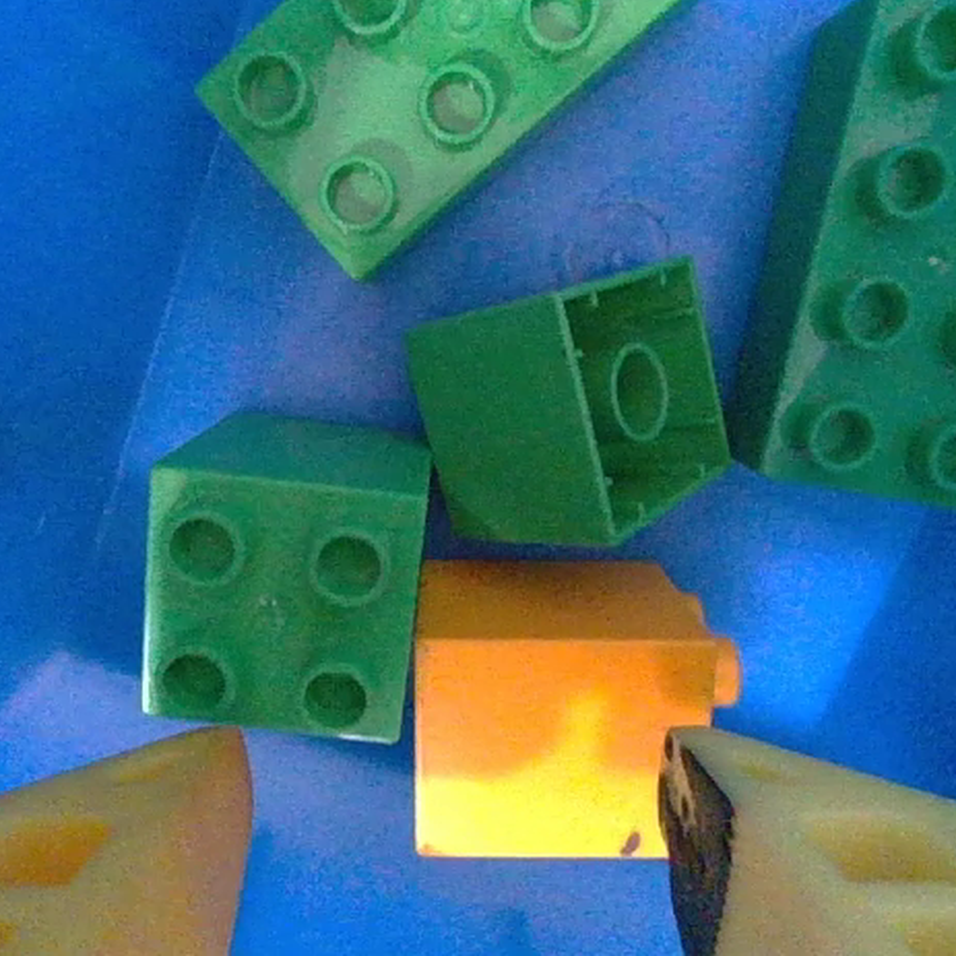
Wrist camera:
- A person stands opposite the camera, facing it. Is 'reach right from the small green studded plastic brick near (952, 114)' the right advice for getting the orange brick near (554, 667)?
a) no b) yes
- b
- With x increasing rightward in the image, would sorting the list [the small green studded plastic brick near (952, 114), the orange brick near (554, 667)] by descending x leave it unchanged?
a) no b) yes
- b
- Suppose you trimmed away the right half of the picture. Would most of the blue bin near (48, 275) remain?
a) no b) yes
- b
- Trimming one side off the image so that the part of the blue bin near (48, 275) is cut out, which side goes, the left or right?
a) left b) right
- a
